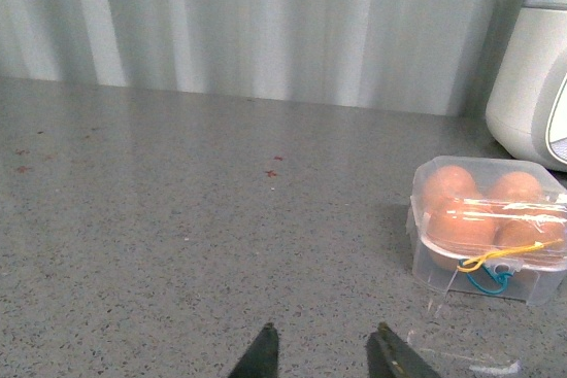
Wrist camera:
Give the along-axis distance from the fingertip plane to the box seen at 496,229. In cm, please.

The fingertips would draw even with the box seen at 496,229 after a forward move of 15 cm.

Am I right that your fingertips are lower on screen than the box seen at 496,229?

Yes.

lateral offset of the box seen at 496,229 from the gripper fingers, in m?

The lateral move that lines the hand up with the box seen at 496,229 is 0.13 m right.

